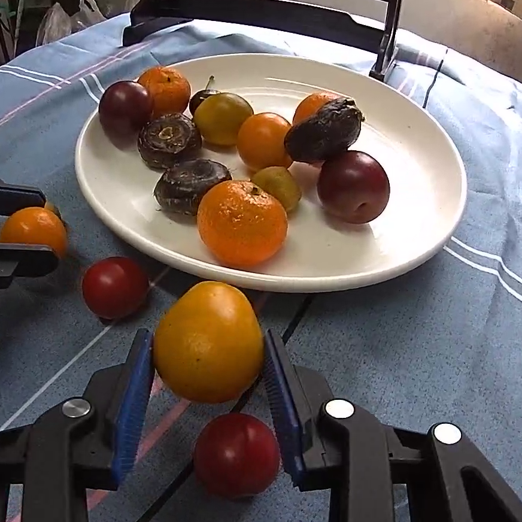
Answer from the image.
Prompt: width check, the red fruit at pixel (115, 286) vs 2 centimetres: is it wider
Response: Yes.

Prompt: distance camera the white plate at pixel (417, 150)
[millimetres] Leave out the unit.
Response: 233

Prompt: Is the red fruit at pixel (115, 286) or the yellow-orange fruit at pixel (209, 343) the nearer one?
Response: yellow-orange fruit

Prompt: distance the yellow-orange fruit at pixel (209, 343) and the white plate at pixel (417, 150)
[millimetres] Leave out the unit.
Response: 221

